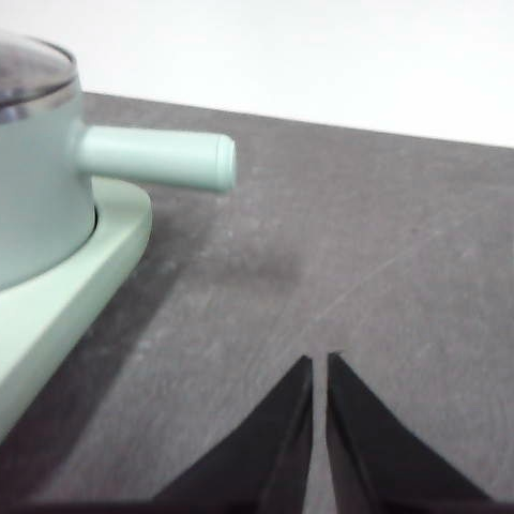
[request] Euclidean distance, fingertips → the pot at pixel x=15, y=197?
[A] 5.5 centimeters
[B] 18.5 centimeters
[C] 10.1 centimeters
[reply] B
